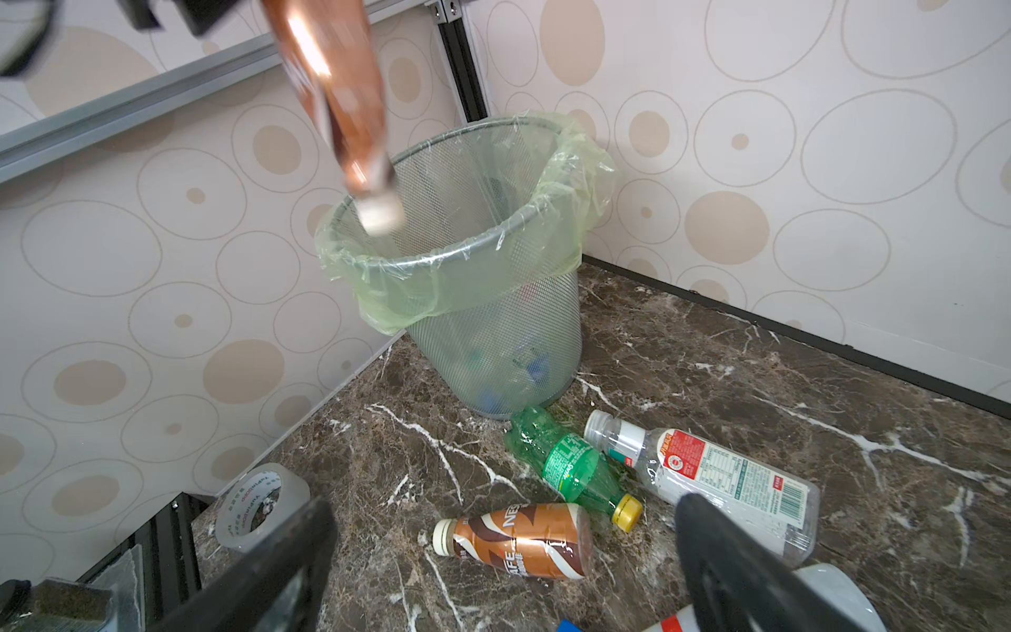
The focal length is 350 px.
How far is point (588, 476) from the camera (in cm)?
36.0
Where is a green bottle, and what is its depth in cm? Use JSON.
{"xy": [566, 462], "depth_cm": 36.6}
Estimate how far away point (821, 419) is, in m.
0.386
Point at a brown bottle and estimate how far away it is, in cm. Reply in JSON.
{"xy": [535, 541], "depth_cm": 32.6}
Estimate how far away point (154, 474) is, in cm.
51.6
